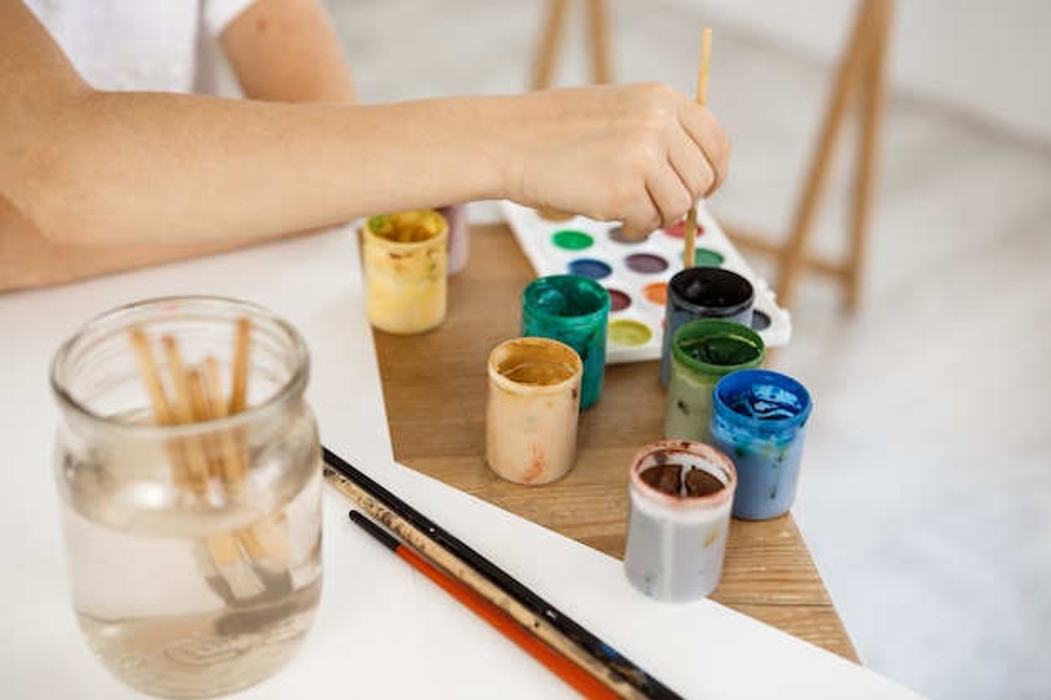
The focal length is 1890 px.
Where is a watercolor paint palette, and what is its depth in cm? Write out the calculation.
Position in the image: (635, 272)
Edges: (504, 219), (789, 319)
Size in the image = √((789 − 504)² + (319 − 219)²) = 302 px
Actual size ≈ 13.3 cm
Distance from the camera = focal length × actual size ÷ size in the image = 1890 × 13.3 ÷ 302 = 83.2 cm
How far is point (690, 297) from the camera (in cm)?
74.5
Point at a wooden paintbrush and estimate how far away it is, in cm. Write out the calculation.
Position in the image: (700, 99)
Edges: (689, 266), (707, 27)
Size in the image = √((707 − 689)² + (266 − 27)²) = 240 px
Actual size ≈ 9.6 cm
Distance from the camera = focal length × actual size ÷ size in the image = 1890 × 9.6 ÷ 240 = 75.6 cm
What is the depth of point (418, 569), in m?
0.65
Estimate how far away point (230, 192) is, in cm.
71.0
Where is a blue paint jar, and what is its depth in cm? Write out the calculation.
Position in the image: (761, 438)
Edges: (756, 370), (766, 519)
Size in the image = √((766 − 756)² + (519 − 370)²) = 149 px
Actual size ≈ 5.3 cm
Distance from the camera = focal length × actual size ÷ size in the image = 1890 × 5.3 ÷ 149 = 67.2 cm
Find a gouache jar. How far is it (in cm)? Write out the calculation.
Position in the image: (679, 519)
Edges: (670, 601), (685, 440)
Size in the image = √((685 − 670)² + (601 − 440)²) = 162 px
Actual size ≈ 5.4 cm
Distance from the camera = focal length × actual size ÷ size in the image = 1890 × 5.4 ÷ 162 = 63.0 cm
